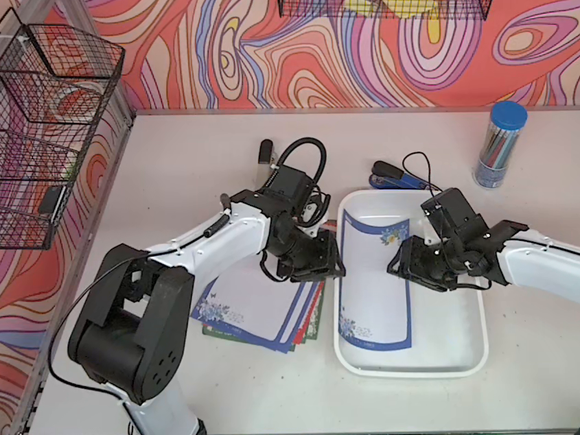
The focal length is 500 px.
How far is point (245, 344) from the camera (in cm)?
87.1
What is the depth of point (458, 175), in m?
1.097
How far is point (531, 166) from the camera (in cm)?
112.5
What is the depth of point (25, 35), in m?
0.833
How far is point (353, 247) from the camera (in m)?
0.982
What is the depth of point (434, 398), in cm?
81.7
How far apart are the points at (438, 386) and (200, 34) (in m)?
0.848
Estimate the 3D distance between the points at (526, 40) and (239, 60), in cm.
65.0
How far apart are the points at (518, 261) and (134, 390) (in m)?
0.445
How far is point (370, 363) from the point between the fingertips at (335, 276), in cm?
15.7
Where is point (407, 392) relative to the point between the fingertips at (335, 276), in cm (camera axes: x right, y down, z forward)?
11.8, 17.5, -6.5
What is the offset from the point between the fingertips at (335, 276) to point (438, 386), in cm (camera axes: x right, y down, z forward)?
17.1, 16.8, -5.7
